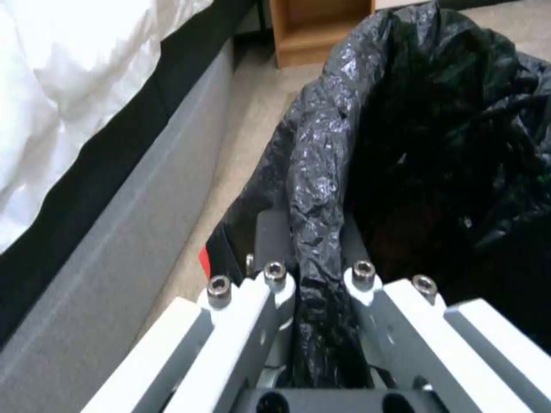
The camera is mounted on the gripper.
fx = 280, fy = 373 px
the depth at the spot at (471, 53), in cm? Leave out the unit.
15.6
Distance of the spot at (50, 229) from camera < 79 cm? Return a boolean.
True
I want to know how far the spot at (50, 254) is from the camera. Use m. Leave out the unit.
0.365
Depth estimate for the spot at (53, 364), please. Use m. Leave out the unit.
0.359
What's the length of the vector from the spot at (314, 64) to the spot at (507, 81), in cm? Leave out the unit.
106.7
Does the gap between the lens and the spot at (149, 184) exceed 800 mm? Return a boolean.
False
